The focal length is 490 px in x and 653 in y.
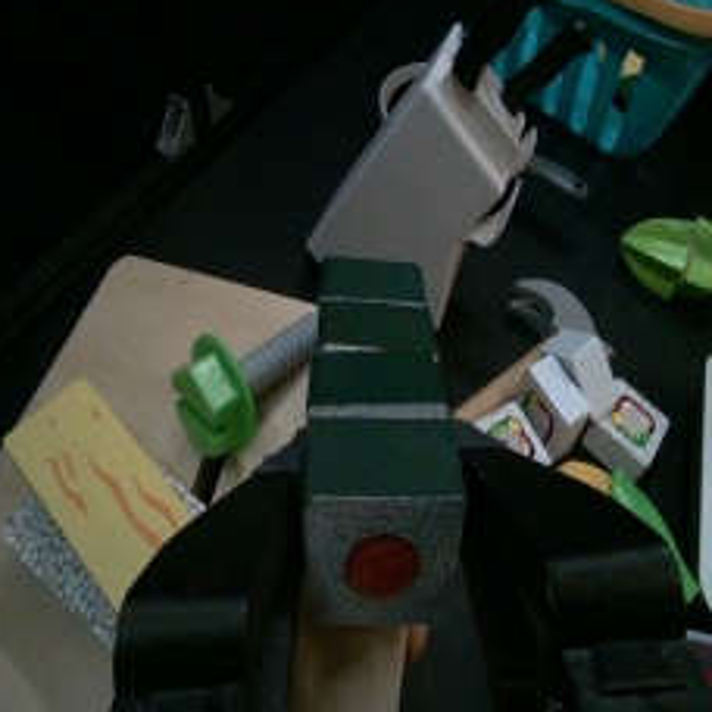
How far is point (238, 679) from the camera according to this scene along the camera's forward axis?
0.069 metres

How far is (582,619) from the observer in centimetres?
7.0

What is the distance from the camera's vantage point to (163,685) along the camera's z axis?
69 mm

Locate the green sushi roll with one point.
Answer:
[379, 432]

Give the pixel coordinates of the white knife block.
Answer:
[432, 167]

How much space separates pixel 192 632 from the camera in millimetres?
69

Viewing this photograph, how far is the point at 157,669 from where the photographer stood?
69mm

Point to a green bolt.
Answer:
[213, 385]

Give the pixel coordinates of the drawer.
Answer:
(151,338)

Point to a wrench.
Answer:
[557,313]

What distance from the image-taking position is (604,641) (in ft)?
0.233

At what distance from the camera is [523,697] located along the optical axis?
0.098 m
